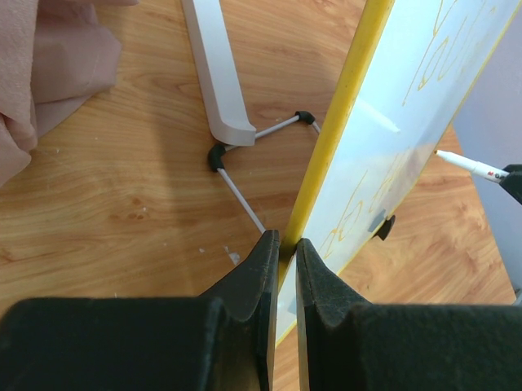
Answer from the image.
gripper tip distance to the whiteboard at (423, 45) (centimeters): 9.5
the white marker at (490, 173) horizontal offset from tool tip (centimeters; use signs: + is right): 14.5
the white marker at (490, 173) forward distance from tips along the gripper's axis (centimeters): 9.8
